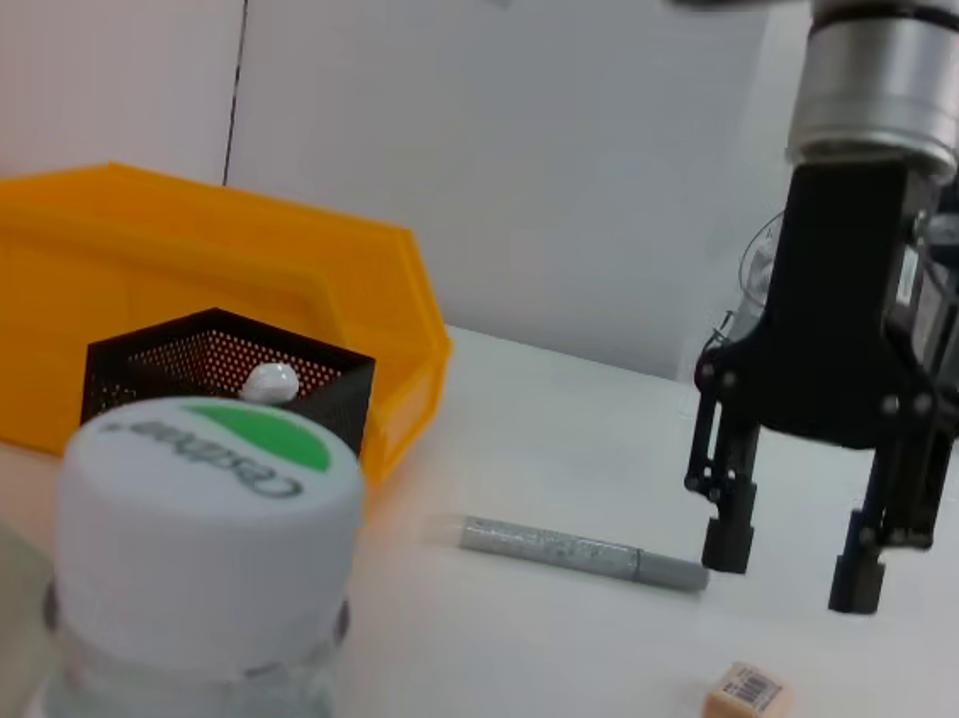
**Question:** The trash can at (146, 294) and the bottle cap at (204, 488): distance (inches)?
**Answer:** 14.3 inches.

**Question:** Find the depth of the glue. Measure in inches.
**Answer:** 18.4 inches.

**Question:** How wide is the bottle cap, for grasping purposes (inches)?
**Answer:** 1.2 inches.

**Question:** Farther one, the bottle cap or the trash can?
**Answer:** The trash can.

